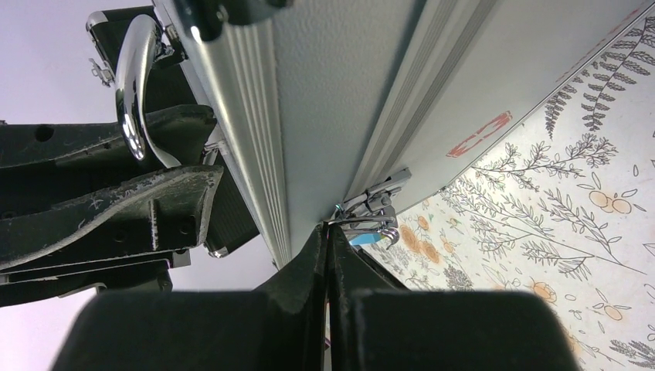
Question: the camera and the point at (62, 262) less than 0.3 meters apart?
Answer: yes

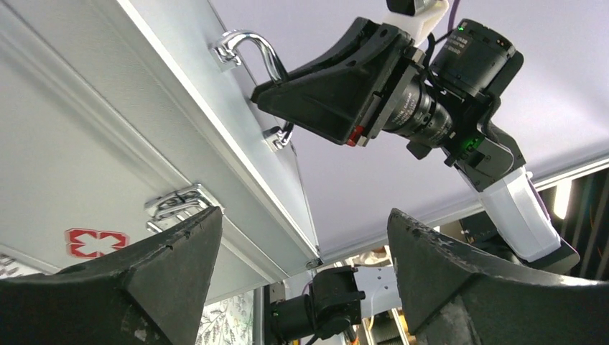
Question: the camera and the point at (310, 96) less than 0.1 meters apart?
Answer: no

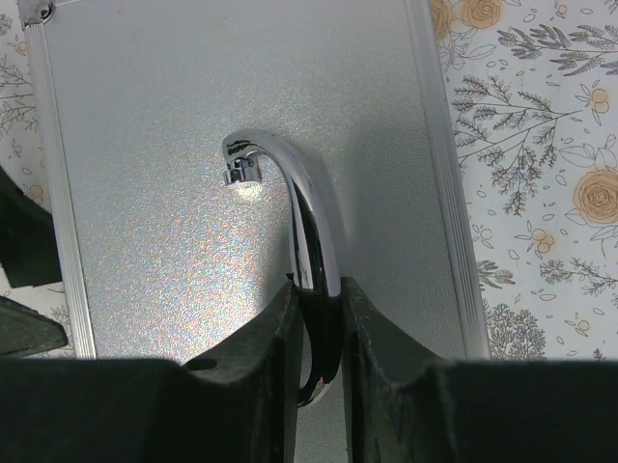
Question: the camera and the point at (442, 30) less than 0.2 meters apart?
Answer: no

